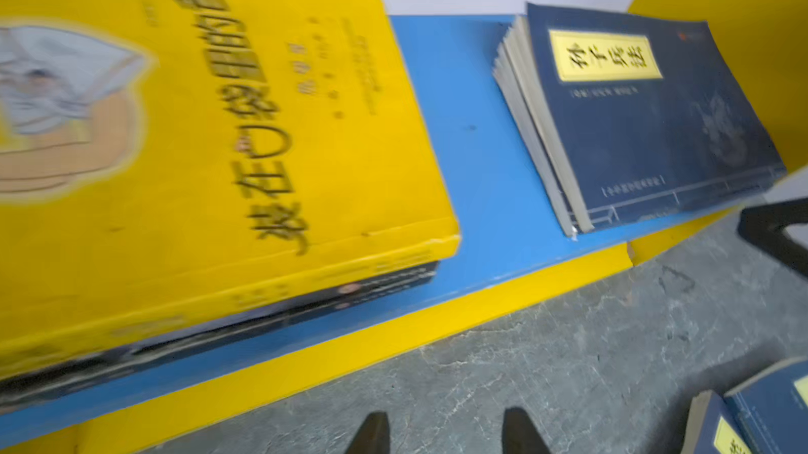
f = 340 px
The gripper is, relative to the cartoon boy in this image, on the right.
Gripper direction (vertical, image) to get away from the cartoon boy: down.
